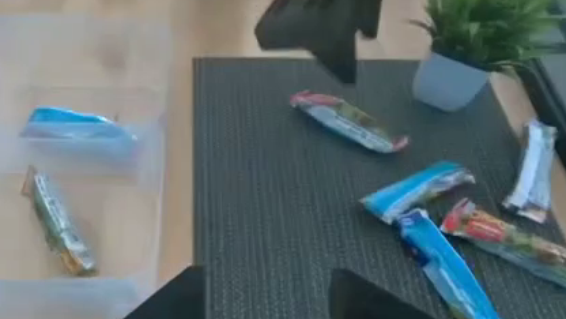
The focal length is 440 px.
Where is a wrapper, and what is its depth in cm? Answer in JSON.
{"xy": [531, 252], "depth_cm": 39.0}
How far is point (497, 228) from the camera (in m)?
0.395
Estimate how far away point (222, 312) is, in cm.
37.0
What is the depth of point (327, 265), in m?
0.398
